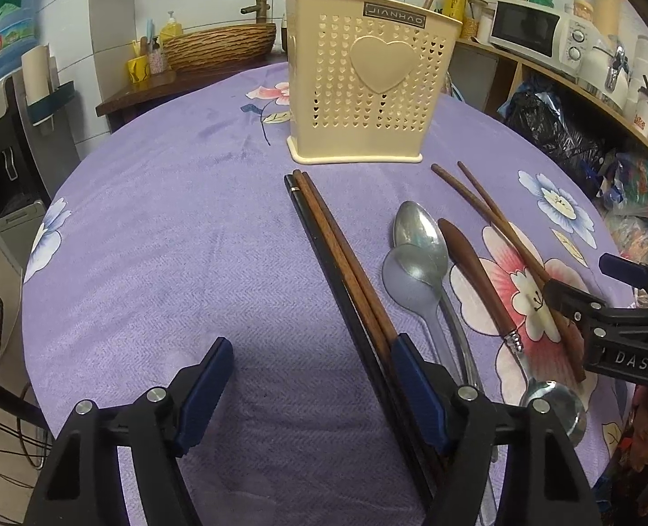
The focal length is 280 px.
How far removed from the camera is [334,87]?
0.604 ft

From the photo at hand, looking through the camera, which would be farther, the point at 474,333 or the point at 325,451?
the point at 474,333

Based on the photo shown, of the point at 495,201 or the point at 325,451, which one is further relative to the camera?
the point at 495,201

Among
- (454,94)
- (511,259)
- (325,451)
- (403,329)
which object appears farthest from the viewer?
(454,94)

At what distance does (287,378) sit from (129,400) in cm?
8.1

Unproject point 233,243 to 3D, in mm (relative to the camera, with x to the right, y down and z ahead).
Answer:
(-56, -12, 165)

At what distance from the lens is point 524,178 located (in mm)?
282

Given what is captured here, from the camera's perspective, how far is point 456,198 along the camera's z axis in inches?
8.79

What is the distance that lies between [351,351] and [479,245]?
0.431ft

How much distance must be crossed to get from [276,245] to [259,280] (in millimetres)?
28

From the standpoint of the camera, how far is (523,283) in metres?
0.165

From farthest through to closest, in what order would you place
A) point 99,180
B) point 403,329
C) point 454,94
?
point 454,94, point 99,180, point 403,329

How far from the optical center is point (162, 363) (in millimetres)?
111

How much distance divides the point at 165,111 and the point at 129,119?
1.586 ft

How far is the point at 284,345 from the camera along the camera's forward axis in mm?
126

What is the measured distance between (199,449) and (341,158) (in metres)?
0.239

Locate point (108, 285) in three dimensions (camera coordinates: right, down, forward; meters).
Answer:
(-0.135, 0.014, 0.134)

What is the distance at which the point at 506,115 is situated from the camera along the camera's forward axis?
2.091 ft

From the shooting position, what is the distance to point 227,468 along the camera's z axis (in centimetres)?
8.5

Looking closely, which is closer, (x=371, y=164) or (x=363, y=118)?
(x=363, y=118)

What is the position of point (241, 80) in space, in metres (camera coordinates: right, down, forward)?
(-0.156, -0.355, 0.433)

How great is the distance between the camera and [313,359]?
123mm

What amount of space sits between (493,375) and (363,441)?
80 millimetres
